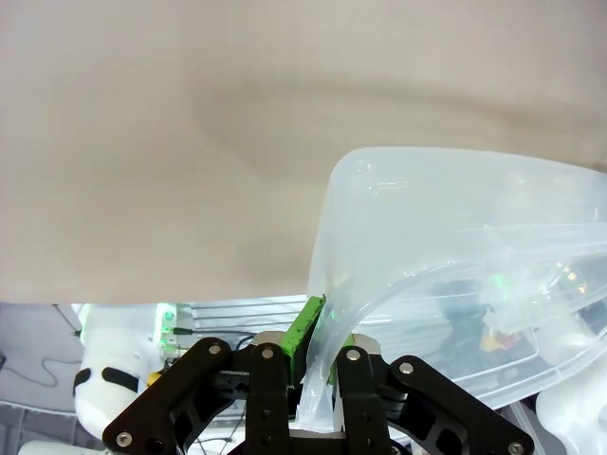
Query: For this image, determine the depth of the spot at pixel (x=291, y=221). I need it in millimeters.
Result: 349 mm
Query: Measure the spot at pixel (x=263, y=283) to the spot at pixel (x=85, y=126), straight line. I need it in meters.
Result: 0.256 m
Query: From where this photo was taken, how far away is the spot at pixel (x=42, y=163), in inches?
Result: 10.1 in
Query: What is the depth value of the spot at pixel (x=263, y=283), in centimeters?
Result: 39.5 cm
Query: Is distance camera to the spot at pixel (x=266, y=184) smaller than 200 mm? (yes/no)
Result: No
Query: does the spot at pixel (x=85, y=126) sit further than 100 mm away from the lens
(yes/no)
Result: Yes
